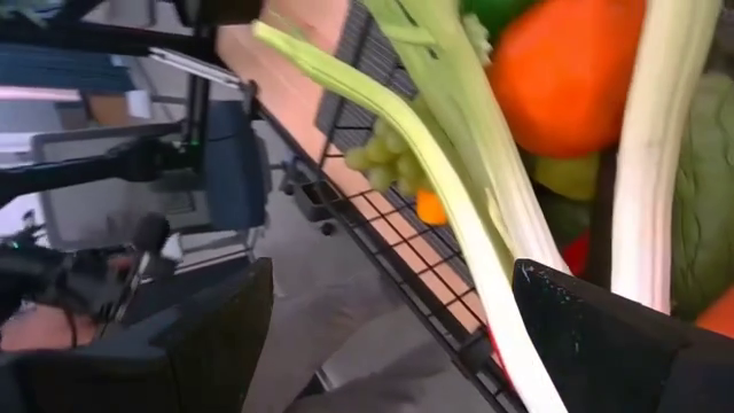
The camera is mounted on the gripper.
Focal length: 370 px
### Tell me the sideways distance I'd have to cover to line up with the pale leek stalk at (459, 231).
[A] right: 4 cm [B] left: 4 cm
A

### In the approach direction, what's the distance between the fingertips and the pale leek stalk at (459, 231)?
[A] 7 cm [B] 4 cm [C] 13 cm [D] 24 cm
A

